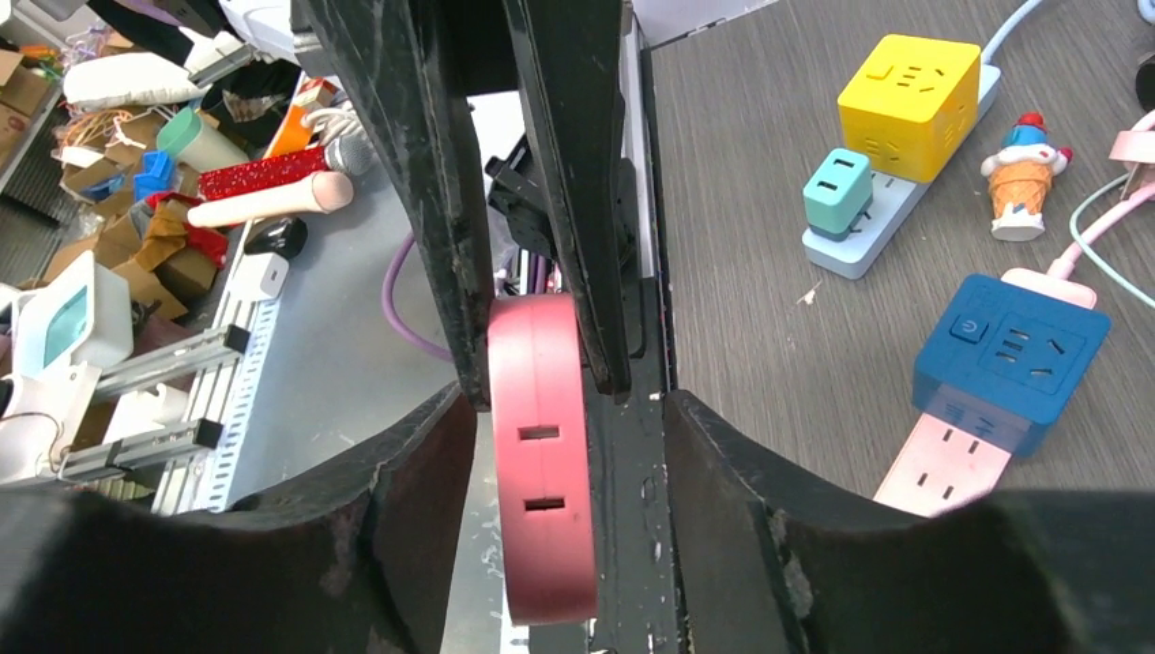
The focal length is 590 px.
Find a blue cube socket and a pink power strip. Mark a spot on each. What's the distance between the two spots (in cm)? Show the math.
Blue cube socket: at (1012, 344), depth ≈ 26.8 cm
Pink power strip: at (948, 466), depth ≈ 30.9 cm
Difference in the image plane ≈ 6.6 cm
Depth difference = 30.9 - 26.8 = 4.1 cm
Straight-line distance = √(difference in the image plane² + depth difference²) = √(6.6² + 4.1²) = 7.8 cm
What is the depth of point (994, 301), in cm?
27.8
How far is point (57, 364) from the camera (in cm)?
170.3
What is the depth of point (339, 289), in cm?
66.2
